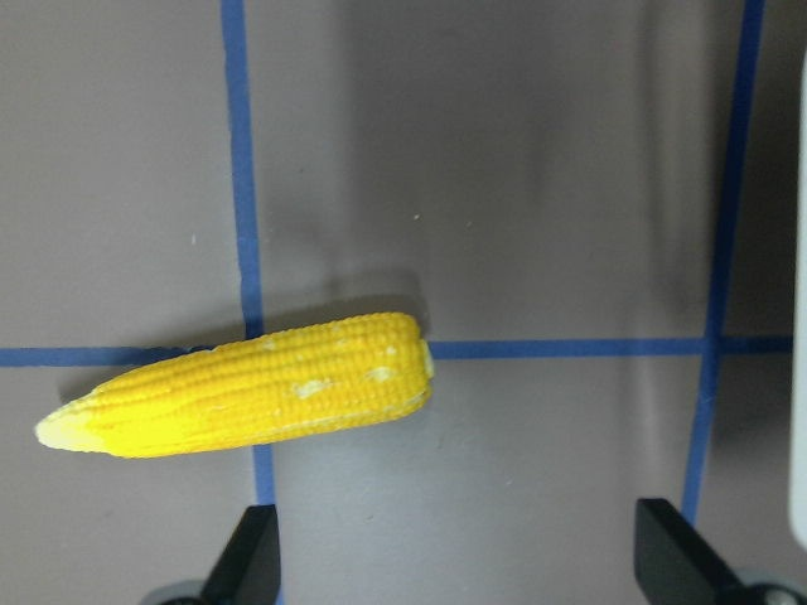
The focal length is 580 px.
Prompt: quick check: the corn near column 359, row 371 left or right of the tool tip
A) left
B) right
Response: A

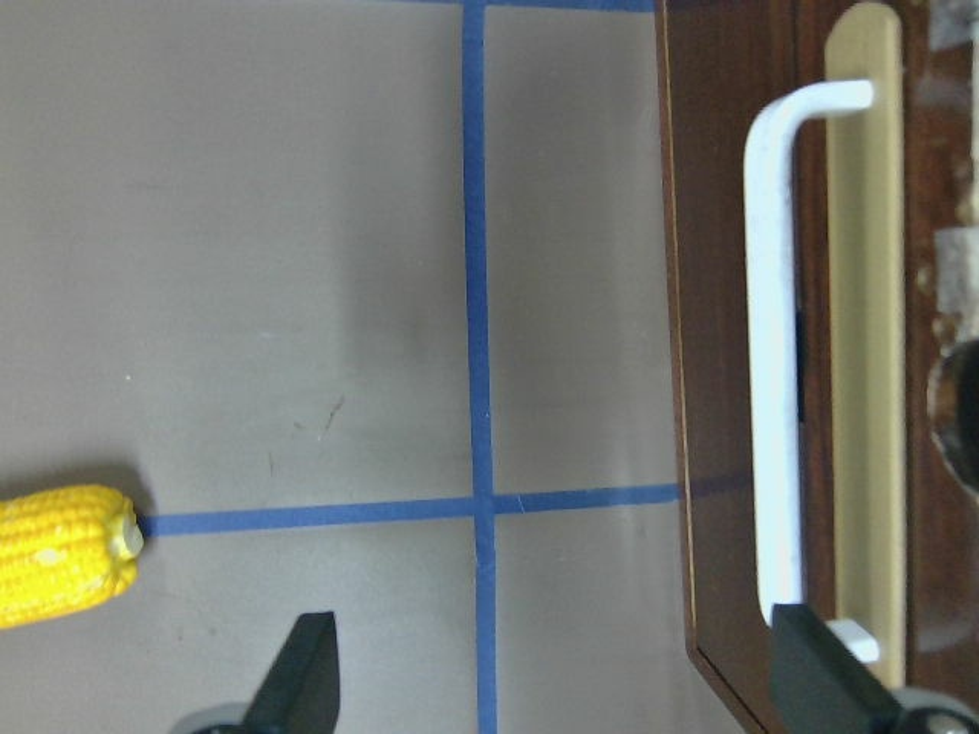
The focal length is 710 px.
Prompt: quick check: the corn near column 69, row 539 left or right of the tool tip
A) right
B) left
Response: B

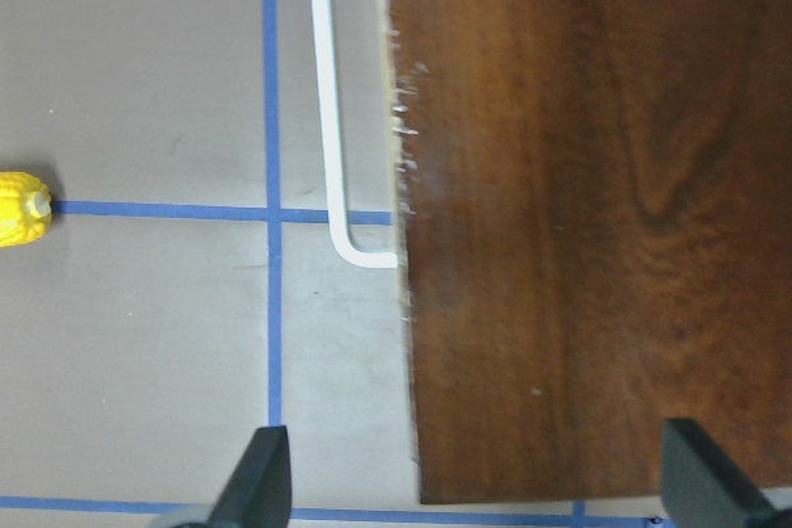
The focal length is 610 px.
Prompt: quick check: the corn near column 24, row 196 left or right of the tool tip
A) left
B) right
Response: A

